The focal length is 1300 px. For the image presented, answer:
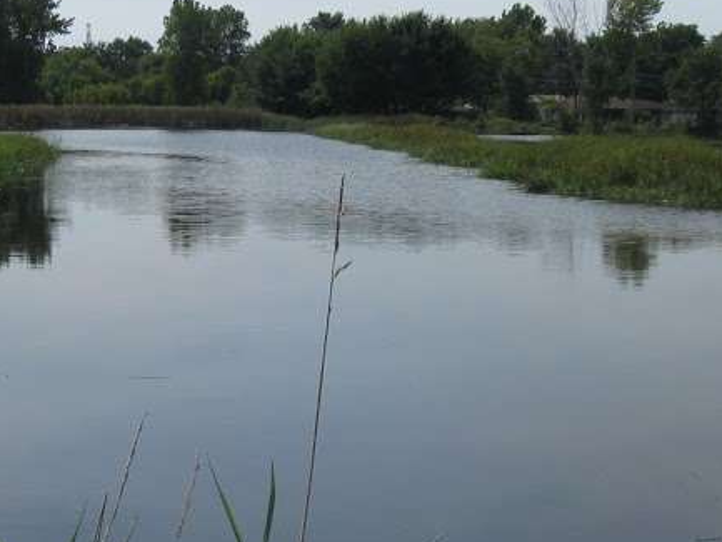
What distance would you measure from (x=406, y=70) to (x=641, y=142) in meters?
43.9

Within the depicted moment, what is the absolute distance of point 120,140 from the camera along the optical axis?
60.0 meters

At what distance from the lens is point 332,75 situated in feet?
258

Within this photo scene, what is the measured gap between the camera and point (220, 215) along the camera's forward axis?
23343 mm

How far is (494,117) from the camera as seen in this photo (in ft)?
254

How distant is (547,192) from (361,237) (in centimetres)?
1071

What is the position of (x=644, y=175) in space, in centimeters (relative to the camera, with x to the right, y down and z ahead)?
(629, -216, 2951)

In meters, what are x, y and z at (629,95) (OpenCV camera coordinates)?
(15.94, -10.52, 78.40)

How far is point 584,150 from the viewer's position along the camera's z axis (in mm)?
33925

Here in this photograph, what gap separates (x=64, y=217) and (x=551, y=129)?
54.1 m

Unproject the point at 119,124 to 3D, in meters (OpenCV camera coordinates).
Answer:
(-13.82, -8.39, 73.21)

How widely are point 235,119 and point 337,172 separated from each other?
40375 millimetres

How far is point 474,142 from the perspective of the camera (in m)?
45.1

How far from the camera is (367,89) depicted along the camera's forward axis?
78.1 meters

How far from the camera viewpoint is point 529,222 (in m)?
22.9

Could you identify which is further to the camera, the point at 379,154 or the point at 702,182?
the point at 379,154

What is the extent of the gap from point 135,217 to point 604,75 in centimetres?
5628

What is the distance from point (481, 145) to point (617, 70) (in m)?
36.2

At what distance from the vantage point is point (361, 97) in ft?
257
